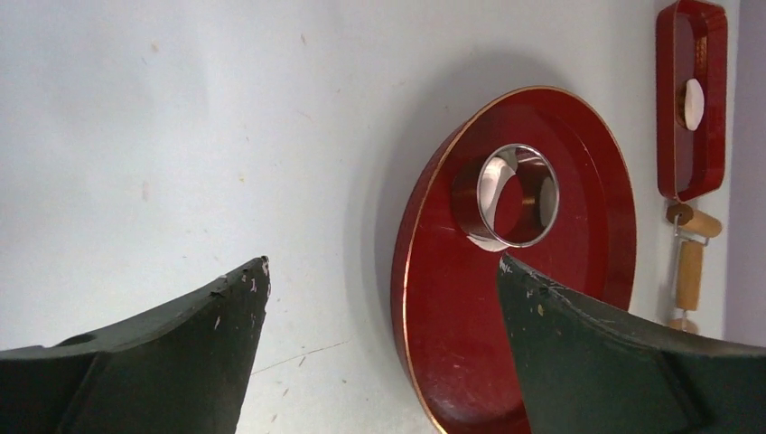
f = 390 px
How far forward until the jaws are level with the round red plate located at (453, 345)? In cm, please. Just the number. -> 3.4
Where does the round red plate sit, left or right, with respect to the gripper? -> right
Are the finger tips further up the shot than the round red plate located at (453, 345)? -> yes
